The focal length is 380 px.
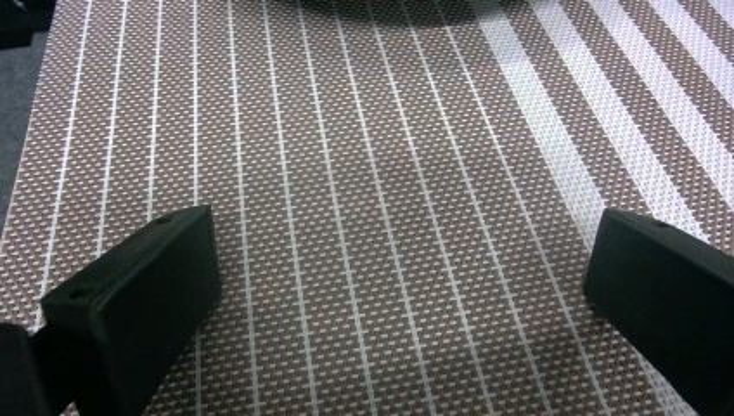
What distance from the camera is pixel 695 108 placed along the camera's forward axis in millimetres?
121

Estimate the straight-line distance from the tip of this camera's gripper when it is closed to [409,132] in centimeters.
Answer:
3.1

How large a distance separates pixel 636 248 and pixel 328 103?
0.298ft

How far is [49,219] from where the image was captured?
0.103 m

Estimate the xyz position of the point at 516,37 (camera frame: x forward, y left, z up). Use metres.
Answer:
(0.134, -0.054, 0.062)

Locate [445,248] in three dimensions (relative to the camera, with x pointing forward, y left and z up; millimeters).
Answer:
(100, -21, -11)

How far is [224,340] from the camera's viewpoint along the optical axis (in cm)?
8.9

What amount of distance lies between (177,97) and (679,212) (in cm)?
15.5

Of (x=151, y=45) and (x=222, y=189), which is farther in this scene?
(x=151, y=45)

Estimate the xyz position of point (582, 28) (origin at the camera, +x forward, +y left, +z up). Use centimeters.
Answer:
(13.7, -7.9, 6.6)

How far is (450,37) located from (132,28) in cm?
11.6

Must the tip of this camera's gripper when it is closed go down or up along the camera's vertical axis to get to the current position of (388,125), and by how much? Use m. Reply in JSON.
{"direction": "up", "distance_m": 0.033}

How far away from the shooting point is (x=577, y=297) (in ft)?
0.310

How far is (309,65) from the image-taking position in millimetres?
128

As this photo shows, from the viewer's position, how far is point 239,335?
0.090 meters

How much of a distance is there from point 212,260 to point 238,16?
0.332ft

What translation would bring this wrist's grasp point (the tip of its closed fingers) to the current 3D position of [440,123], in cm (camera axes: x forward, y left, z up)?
(0.4, -1.3, 3.4)

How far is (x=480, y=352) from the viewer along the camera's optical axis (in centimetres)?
8.9

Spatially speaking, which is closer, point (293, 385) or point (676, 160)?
point (293, 385)

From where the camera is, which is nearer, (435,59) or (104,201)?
(104,201)

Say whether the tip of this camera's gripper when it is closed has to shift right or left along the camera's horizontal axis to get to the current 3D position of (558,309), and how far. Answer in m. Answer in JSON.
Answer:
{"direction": "right", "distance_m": 0.038}

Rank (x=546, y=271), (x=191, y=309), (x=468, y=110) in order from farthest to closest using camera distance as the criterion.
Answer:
(x=468, y=110) > (x=546, y=271) > (x=191, y=309)

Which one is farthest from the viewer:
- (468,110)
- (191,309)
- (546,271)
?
(468,110)

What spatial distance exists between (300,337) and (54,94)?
0.377 feet

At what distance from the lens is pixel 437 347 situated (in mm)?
89

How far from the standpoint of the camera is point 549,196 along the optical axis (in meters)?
0.107
